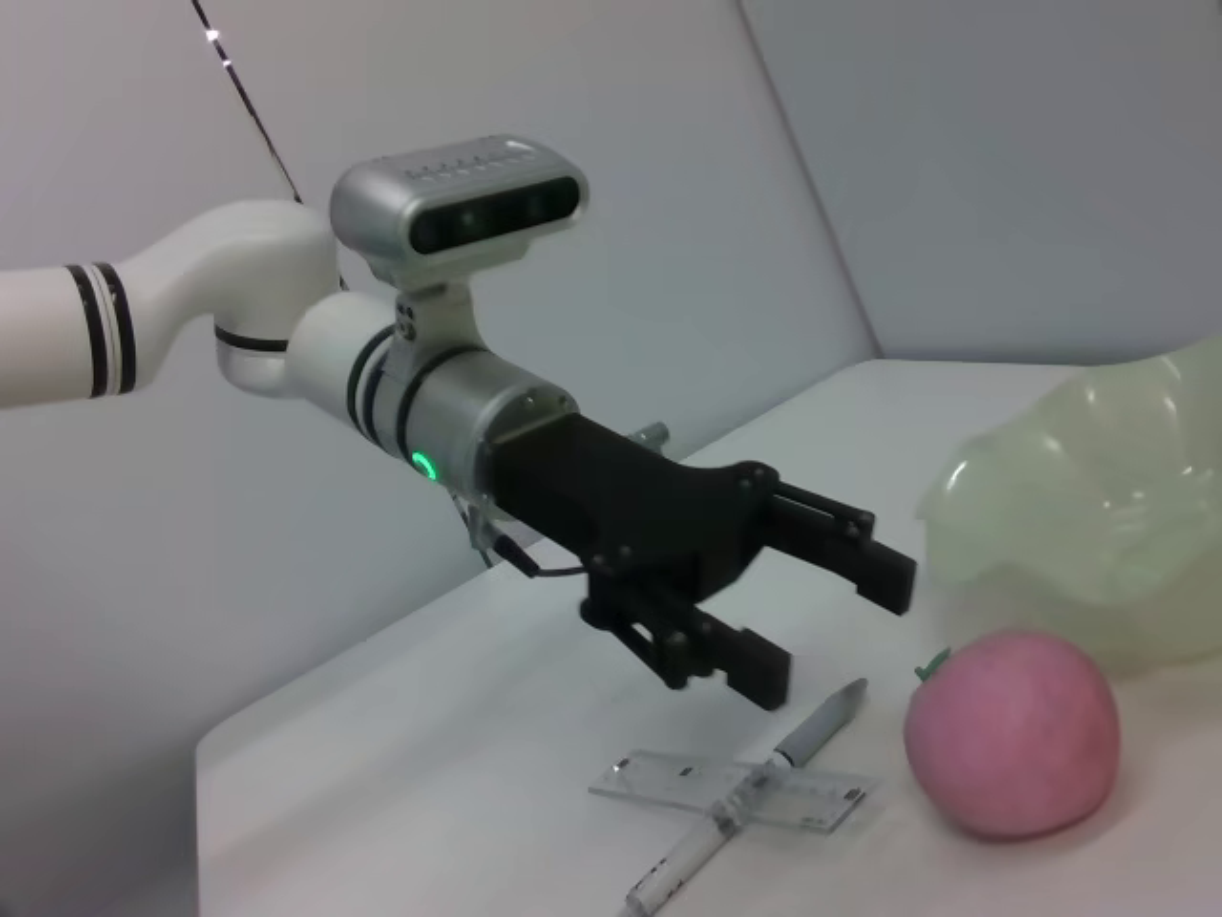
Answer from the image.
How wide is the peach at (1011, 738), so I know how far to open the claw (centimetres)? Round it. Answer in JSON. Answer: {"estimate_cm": 7}
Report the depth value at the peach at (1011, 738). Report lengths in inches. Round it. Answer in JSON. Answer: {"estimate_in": 14}
